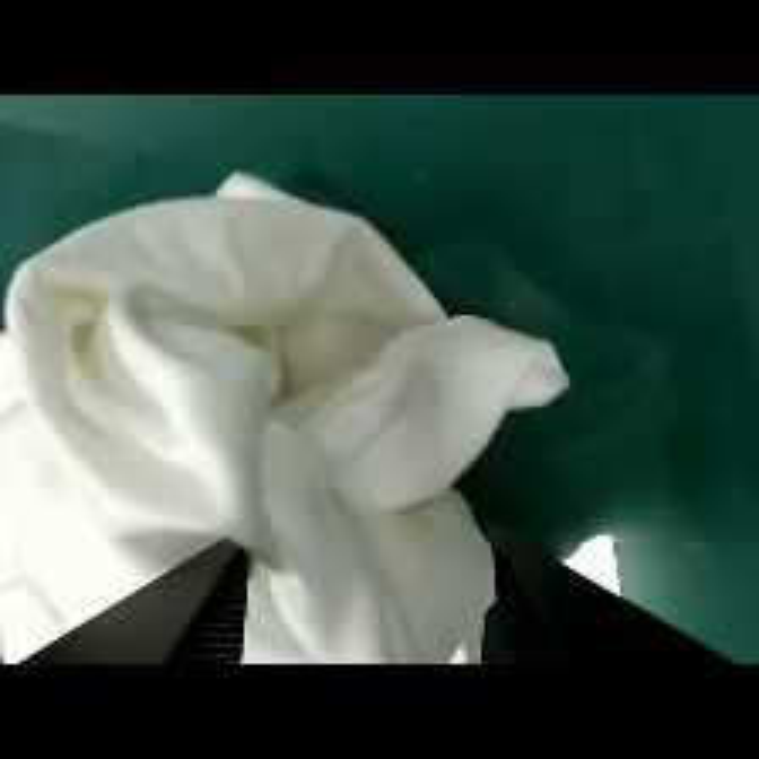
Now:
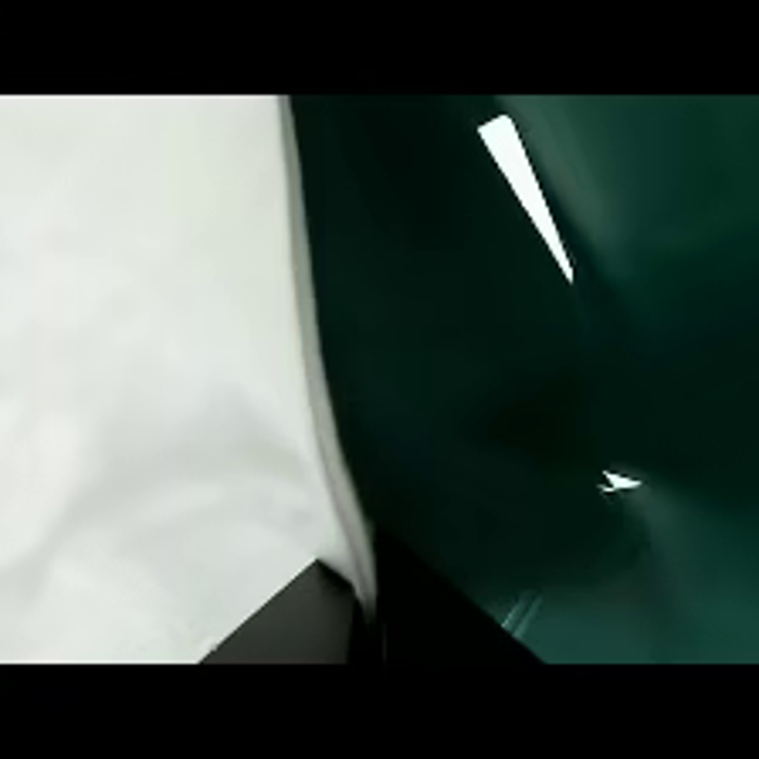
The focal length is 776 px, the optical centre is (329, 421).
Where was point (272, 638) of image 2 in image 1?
on the gripper
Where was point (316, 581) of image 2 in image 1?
on the gripper
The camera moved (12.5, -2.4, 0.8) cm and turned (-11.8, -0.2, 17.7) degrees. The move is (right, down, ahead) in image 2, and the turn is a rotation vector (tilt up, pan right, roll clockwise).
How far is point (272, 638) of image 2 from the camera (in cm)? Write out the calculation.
In image 1: it moves with the camera, so can't triangulate
Depth by eye ~ 11.2 cm
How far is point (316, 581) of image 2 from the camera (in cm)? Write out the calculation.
In image 1: it moves with the camera, so can't triangulate
Depth by eye ~ 13.4 cm
